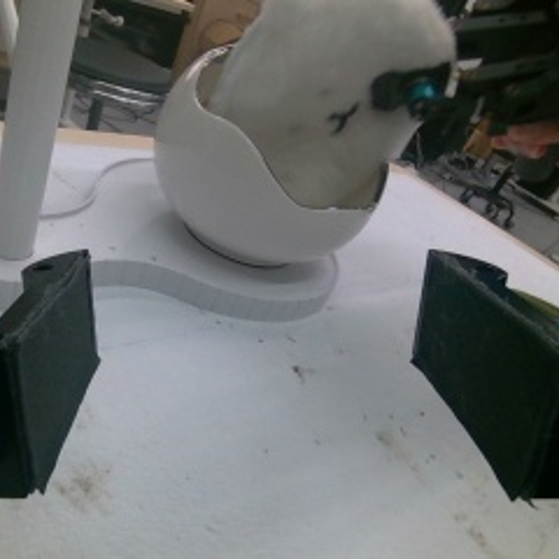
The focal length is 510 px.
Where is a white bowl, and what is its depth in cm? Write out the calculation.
Pixel: (241, 215)
Opposite edges: (164, 107), (342, 241)
Span in pixels = √((342 - 164)² + (241 - 107)²) = 223 px
Real span ≈ 12.0 cm
Distance = focal length × real span / span in pixels = 510 × 12.0 / 223 = 27.4 cm
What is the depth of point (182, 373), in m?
0.23
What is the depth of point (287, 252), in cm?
27.3
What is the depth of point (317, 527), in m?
0.18
